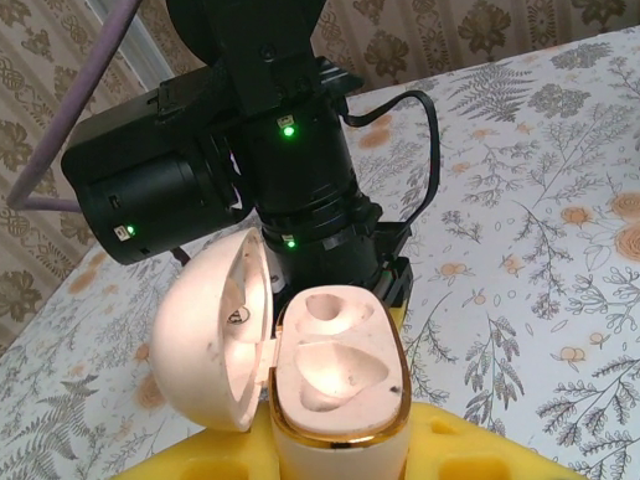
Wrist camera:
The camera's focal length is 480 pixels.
Q1. Estimate depth: the cream-pink charging case near [341, 385]. (in millimeters) Digits only.
A1. 79

Q2. Which is nearest the camera out of the surface at [505, 299] and the surface at [352, 225]?
A2. surface at [352, 225]

Q3. Which is farther out, the surface at [196, 406] or the surface at [70, 275]?
A3. surface at [70, 275]

Q4. What's the camera's distance to the surface at [3, 52] in millimeters? Digits only.
A4. 648

